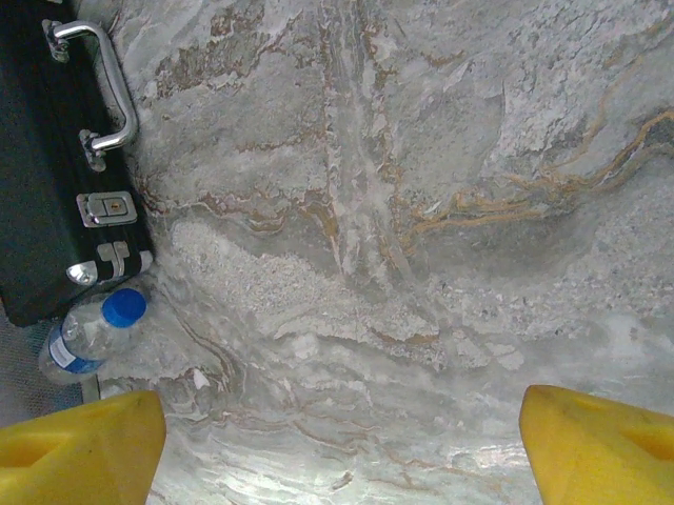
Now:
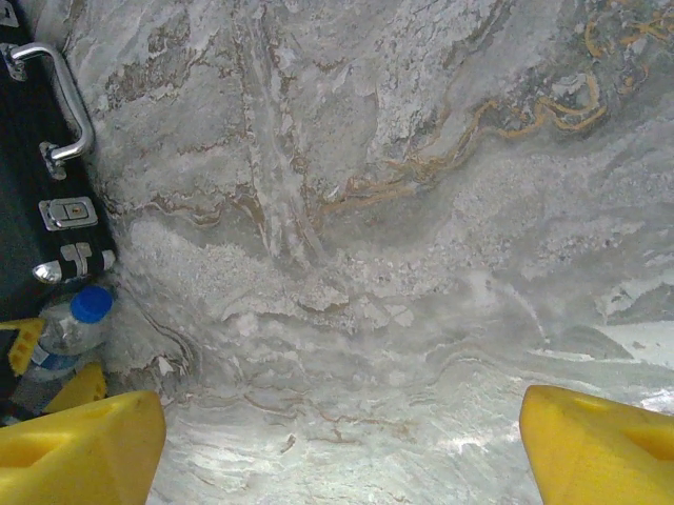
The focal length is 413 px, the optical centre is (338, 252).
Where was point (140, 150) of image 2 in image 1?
[191, 145]
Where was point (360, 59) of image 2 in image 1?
[486, 53]
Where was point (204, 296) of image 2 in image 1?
[255, 309]
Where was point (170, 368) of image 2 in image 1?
[206, 382]
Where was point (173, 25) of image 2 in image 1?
[243, 6]
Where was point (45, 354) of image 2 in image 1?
[72, 357]
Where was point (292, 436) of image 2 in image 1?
[348, 473]
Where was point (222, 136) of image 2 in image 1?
[294, 134]
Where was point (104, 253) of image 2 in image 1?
[142, 253]
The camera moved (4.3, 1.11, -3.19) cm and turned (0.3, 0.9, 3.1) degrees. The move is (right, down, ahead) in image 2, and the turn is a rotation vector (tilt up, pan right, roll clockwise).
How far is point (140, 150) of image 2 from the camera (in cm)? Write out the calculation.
Match in image 1: (191, 145)
Lens distortion: small
Corrected for the turn = (191, 145) rotated by (-0.3, -0.9, -3.1) degrees = (178, 155)
Parallax in x = 178 - 140 = 38 px
Pixels from centre = 178 - 338 = -160 px
Depth = (focal length · move right - pixels from centre · move ahead) / parallax = (413 · 4.3 - (-160) · (-3.19)) / 38 = (1775.9 - 510.4) / 38 = 1265.5 / 38 = 33.3 cm
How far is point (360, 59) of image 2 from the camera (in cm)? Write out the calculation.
Match in image 1: (486, 53)
Lens distortion: small
Corrected for the turn = (486, 53) rotated by (-0.3, -0.9, -3.1) degrees = (468, 49)
Parallax in x = 468 - 360 = 108 px
Pixels from centre = 468 - 338 = 130 px
Depth = (focal length · move right - pixels from centre · move ahead) / parallax = (413 · 4.3 - 130 · (-3.19)) / 108 = (1775.9 - (-414.7)) / 108 = 2190.6 / 108 = 20.3 cm
